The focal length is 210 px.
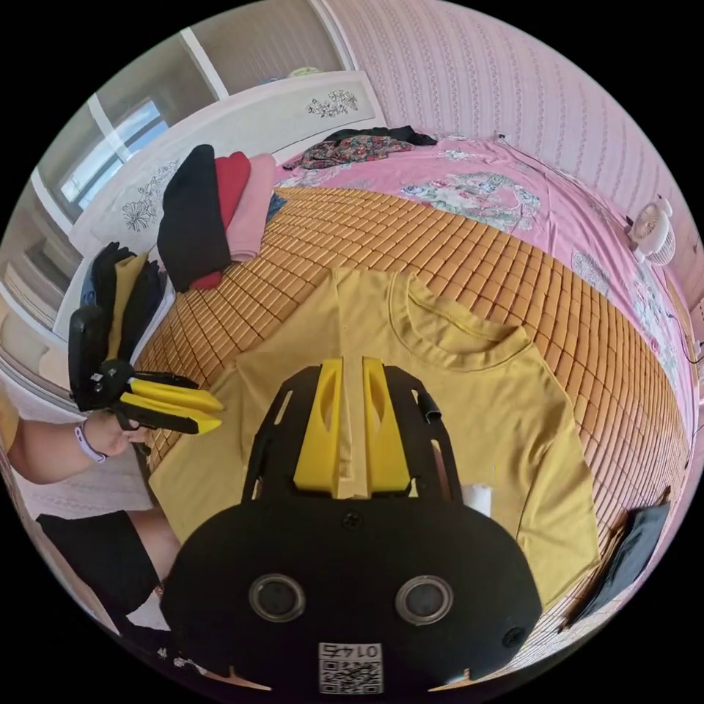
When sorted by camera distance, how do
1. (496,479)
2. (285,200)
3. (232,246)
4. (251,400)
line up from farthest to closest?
(285,200) → (232,246) → (251,400) → (496,479)

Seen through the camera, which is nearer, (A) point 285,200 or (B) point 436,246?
(B) point 436,246

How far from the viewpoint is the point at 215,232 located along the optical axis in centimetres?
30.0

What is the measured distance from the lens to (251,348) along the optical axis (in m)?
0.288

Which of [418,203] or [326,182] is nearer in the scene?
[418,203]

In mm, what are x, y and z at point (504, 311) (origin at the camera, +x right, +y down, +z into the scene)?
(197, -63, 221)

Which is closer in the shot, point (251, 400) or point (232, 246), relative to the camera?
point (251, 400)

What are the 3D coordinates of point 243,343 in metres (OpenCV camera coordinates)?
(-0.172, -0.026, 0.296)

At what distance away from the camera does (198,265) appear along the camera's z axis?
32.7 cm

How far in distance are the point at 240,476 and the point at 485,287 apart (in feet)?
1.357

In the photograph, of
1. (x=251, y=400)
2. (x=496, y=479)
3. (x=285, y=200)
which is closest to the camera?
(x=496, y=479)

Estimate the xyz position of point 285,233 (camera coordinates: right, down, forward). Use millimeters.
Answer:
(-153, -285, 400)

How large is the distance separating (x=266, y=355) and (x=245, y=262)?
0.267 metres

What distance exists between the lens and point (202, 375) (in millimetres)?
290

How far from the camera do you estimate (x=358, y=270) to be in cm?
30.0

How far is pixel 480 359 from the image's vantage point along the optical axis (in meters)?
0.208

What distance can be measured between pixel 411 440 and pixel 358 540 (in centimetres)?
4.0

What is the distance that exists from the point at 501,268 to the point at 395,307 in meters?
0.187

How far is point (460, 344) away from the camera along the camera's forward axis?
0.223 meters

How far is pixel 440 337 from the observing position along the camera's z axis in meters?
0.231

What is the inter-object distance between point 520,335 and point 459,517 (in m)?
0.236

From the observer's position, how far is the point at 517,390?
185mm

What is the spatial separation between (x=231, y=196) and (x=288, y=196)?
0.279m
